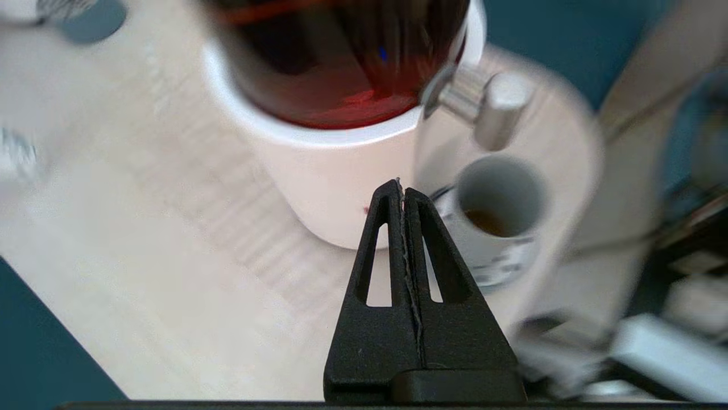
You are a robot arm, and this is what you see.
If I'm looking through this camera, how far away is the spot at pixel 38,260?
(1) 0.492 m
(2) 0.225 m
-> (1)
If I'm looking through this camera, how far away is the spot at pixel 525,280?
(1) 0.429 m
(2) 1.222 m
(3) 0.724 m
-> (1)
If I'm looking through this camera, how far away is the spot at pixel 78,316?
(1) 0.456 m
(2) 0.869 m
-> (1)
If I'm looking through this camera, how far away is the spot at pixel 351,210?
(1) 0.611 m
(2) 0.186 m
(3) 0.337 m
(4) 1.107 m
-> (3)
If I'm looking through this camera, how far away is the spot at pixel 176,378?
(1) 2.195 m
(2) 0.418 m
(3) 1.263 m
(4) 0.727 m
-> (2)
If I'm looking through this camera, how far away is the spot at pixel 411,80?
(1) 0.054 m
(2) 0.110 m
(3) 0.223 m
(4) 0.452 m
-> (3)
